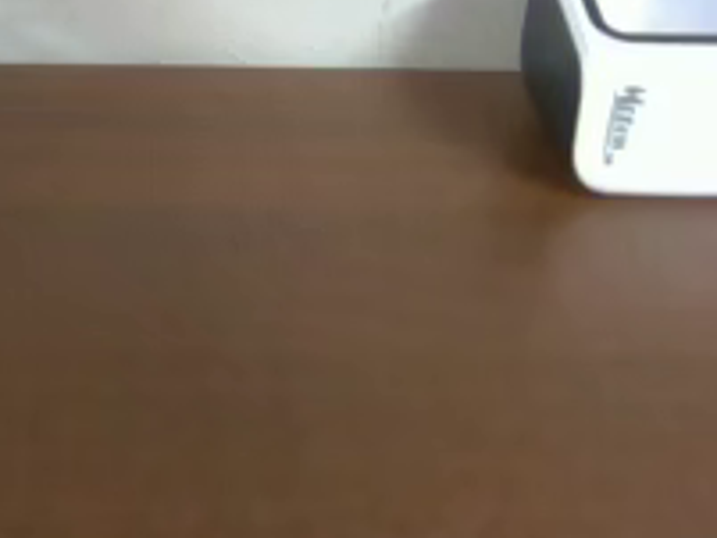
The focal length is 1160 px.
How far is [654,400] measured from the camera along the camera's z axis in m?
0.418

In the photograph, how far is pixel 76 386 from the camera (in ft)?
1.244

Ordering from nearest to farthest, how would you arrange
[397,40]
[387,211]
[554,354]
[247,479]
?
[247,479]
[554,354]
[387,211]
[397,40]

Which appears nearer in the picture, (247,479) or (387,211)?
(247,479)

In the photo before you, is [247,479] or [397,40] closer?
[247,479]

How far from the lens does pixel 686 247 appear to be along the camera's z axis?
0.508 metres

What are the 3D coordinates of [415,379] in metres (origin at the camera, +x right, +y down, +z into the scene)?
(0.017, 0.037, 0.409)

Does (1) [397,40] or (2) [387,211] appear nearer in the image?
(2) [387,211]

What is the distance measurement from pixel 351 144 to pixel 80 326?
19.2 centimetres

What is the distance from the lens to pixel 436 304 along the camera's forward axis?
1.473 ft

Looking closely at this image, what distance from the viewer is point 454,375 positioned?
41.4cm

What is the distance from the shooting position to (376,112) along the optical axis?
589 millimetres

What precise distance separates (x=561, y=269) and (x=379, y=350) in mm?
99

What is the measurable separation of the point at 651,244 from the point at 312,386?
0.179m

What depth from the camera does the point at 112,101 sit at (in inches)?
22.31

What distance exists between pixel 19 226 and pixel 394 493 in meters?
0.196

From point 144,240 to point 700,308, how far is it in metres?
0.212

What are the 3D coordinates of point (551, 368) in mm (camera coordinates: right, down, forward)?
(63, 34, 424)

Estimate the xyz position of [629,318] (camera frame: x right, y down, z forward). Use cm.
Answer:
(9.6, 1.8, 45.8)

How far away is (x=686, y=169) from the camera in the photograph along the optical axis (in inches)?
21.03

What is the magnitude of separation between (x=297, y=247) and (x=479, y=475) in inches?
5.34

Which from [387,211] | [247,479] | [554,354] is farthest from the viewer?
[387,211]

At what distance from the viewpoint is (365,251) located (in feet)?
1.559
